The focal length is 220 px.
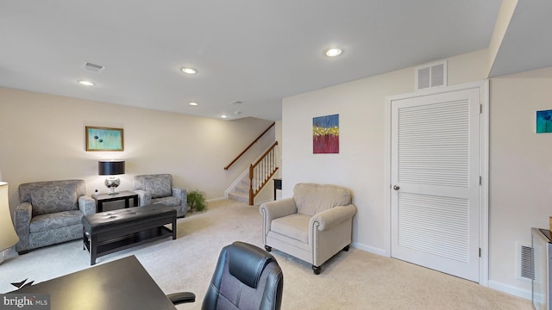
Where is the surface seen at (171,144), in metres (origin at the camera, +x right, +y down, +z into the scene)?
(-2.54, -0.26, 5.30)

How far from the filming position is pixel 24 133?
3.55 meters

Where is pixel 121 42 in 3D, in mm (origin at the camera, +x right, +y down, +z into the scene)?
(-1460, -1061, 2059)

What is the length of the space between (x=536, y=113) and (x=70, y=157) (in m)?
6.45

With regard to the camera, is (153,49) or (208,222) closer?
(153,49)

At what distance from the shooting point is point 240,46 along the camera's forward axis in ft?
7.06

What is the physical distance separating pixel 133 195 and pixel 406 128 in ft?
15.6

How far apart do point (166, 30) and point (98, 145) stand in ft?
11.7

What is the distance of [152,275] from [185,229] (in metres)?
1.48

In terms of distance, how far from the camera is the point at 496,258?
7.18ft

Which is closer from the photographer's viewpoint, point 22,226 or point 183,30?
point 183,30

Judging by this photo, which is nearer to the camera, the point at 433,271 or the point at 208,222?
the point at 433,271

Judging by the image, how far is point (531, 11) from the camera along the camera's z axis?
125 cm

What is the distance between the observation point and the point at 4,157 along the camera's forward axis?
339 cm

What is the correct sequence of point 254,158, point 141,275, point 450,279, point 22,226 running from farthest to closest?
point 254,158, point 22,226, point 450,279, point 141,275

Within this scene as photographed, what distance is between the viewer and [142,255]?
2918 millimetres

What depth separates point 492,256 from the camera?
220cm

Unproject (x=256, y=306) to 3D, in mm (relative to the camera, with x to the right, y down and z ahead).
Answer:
(-90, 700, 1010)

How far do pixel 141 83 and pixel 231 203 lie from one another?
3.66 meters

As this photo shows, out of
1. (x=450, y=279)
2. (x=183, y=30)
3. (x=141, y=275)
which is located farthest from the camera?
(x=450, y=279)

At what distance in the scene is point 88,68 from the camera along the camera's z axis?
8.64 feet

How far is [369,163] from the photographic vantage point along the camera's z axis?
2.99 meters

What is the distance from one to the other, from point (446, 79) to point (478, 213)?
1474mm
